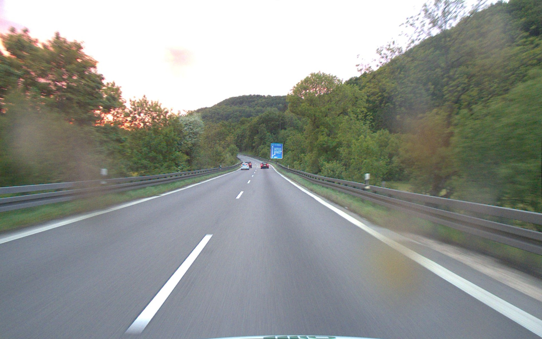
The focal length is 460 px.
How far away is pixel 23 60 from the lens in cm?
2643

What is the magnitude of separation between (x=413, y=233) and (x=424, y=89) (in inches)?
1201

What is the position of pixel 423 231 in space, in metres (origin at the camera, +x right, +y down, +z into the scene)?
(3.98, 1.66, 12.28)

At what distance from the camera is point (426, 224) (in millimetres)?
12499

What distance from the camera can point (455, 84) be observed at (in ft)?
115

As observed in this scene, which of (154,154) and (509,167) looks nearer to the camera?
(509,167)

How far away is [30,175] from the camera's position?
697 inches

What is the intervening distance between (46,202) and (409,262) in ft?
32.6

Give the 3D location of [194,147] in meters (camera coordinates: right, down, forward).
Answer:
(-10.79, -2.49, 60.51)

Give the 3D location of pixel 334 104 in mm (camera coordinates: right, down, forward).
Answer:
(9853, -9979, 76434)

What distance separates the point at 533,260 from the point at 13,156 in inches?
660

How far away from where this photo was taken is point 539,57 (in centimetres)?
3053

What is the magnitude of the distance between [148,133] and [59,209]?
1632 inches

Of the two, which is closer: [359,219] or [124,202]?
[359,219]

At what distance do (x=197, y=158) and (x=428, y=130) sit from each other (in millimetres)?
41089

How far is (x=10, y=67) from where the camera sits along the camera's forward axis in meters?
28.2

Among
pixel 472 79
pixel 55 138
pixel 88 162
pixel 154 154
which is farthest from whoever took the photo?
pixel 154 154

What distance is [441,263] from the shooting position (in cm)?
747

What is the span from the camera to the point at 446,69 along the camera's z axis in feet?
121

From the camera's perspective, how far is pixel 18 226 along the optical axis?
10.8m

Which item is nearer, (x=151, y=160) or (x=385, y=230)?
(x=385, y=230)

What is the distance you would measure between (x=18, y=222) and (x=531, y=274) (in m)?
10.8

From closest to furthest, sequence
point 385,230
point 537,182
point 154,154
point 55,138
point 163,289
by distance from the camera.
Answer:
1. point 163,289
2. point 385,230
3. point 537,182
4. point 55,138
5. point 154,154
